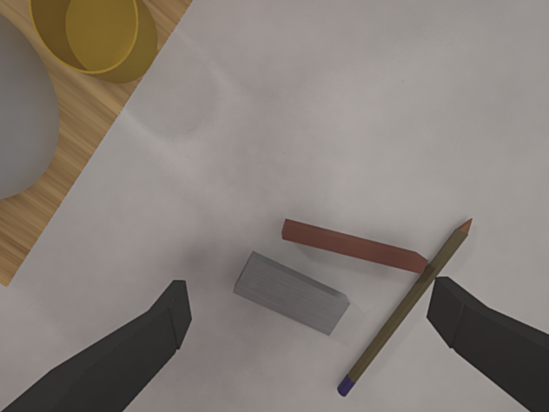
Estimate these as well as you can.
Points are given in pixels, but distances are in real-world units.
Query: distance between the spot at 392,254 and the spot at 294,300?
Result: roughly 6.5 centimetres
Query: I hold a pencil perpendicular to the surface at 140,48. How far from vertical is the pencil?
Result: roughly 89°
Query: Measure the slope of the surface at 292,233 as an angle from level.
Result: roughly 0°
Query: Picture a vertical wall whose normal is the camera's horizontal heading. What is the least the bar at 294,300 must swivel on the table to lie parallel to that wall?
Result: roughly 27°
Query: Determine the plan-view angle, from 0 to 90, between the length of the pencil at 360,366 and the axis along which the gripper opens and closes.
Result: roughly 60°
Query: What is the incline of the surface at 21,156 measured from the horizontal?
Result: roughly 86°
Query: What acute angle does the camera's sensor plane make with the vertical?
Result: roughly 77°
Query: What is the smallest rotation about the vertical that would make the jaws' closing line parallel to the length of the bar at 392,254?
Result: roughly 16°
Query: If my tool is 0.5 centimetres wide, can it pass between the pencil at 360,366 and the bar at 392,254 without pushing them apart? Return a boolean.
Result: true
